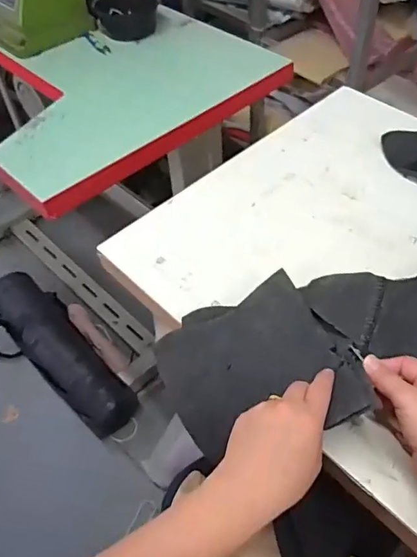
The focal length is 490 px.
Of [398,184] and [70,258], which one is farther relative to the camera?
[70,258]

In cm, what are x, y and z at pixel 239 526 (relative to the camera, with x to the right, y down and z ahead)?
(2.4, 18.4, 37.2)

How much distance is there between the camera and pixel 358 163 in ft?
2.28

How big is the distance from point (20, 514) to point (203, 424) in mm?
1008

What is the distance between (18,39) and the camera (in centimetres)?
91.5

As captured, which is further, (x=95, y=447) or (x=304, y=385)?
(x=95, y=447)

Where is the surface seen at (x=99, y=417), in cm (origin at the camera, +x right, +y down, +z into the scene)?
(-24.5, 31.7, 115.9)

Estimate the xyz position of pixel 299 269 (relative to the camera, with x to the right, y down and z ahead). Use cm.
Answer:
(11.3, -1.2, 60.1)

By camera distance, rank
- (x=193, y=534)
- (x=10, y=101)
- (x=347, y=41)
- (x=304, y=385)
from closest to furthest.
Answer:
(x=193, y=534) → (x=304, y=385) → (x=347, y=41) → (x=10, y=101)

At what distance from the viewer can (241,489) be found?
380 mm

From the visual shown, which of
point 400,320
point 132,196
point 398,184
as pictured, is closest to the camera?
point 400,320

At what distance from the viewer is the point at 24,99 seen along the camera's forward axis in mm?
1111

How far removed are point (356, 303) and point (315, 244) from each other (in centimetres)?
15.0

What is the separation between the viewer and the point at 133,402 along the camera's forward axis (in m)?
1.22

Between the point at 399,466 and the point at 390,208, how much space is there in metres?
0.34

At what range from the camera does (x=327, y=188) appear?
674 millimetres

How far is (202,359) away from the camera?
1.713 ft

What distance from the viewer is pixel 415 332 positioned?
0.49 m

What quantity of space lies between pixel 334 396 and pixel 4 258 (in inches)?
53.82

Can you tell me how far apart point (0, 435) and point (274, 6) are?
1.32 meters

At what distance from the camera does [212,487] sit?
38.7 cm

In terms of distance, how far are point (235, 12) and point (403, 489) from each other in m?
1.37
